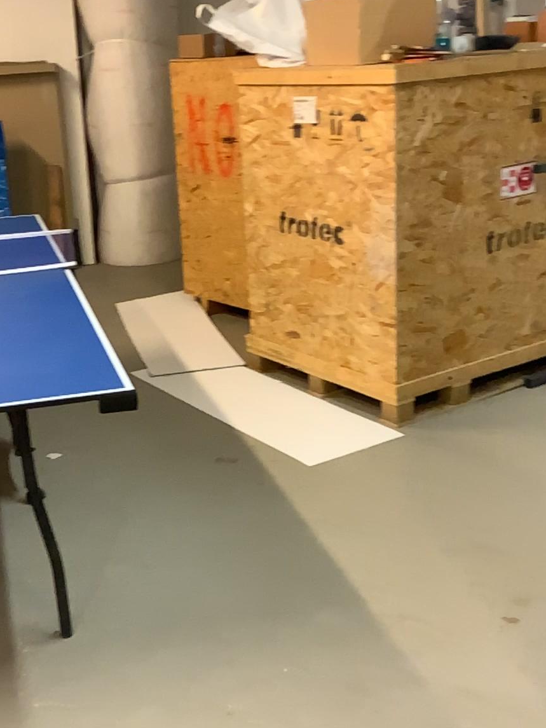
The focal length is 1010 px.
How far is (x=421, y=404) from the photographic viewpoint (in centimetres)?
426

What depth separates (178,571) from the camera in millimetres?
3022

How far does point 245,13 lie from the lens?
4273mm

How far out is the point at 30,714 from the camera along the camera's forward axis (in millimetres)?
2395

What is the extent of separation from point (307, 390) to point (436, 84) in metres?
1.41

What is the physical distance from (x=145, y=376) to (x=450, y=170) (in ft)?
5.51

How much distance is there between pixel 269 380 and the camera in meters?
4.58

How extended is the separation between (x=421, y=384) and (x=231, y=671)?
1.85 m

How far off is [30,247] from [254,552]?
1.37 meters

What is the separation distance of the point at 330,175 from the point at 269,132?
1.56 feet

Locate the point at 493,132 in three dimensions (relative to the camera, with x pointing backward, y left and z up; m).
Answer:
(-4.05, -0.87, 0.92)

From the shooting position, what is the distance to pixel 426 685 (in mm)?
2474

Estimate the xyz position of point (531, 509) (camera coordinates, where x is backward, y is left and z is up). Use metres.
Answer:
(-3.35, -0.83, -0.46)

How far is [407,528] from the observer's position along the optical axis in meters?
3.24

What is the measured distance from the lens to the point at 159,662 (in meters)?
2.59

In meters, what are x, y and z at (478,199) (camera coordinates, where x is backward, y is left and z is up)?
(-4.09, -0.82, 0.66)

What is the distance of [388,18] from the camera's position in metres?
3.77
